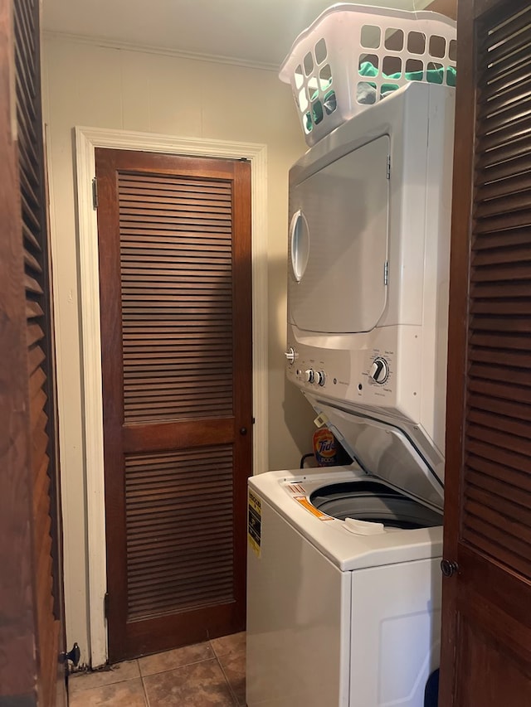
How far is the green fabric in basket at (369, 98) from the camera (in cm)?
136.2
